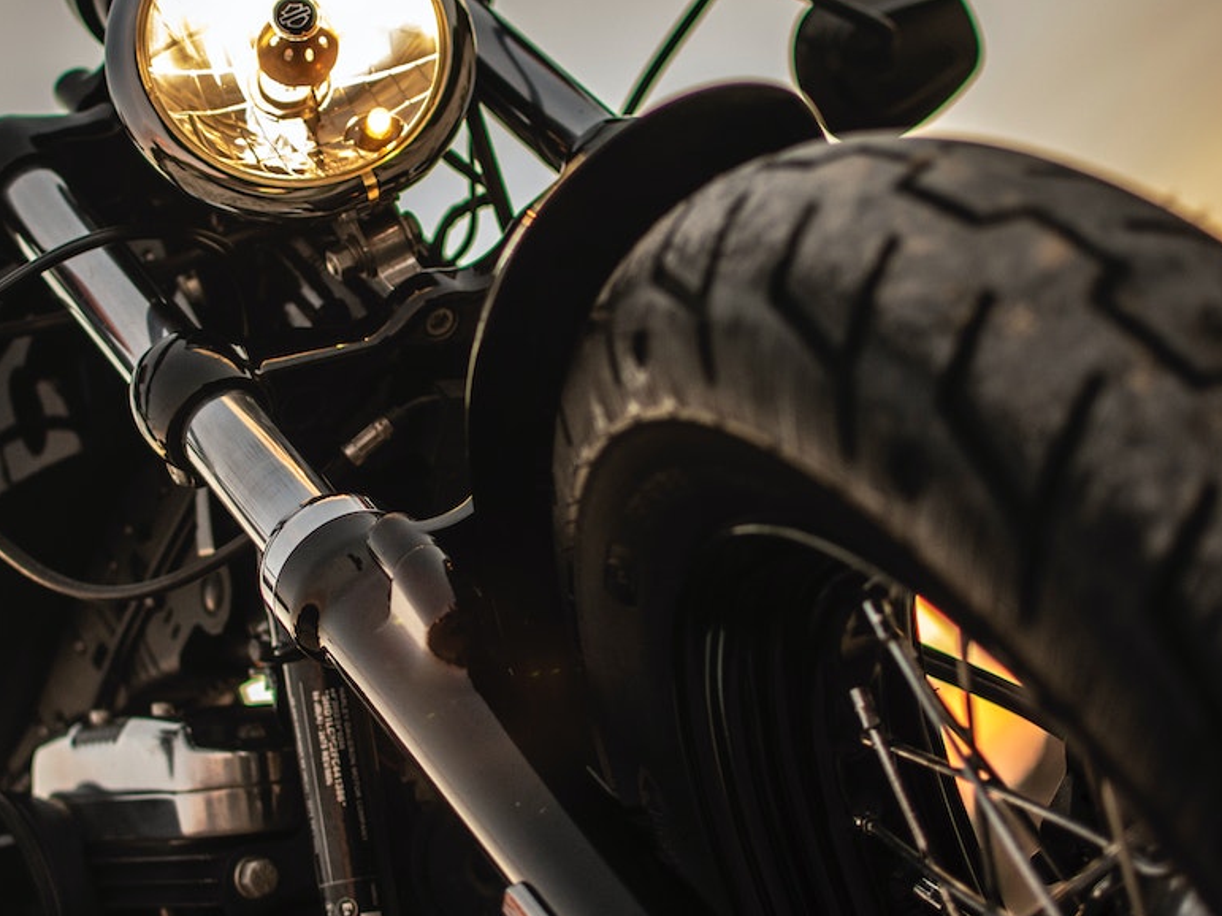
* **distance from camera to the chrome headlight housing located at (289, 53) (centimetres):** 75
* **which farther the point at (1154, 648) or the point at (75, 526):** point at (75, 526)
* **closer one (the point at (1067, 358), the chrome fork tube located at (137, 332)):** point at (1067, 358)
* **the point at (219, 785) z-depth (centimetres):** 84
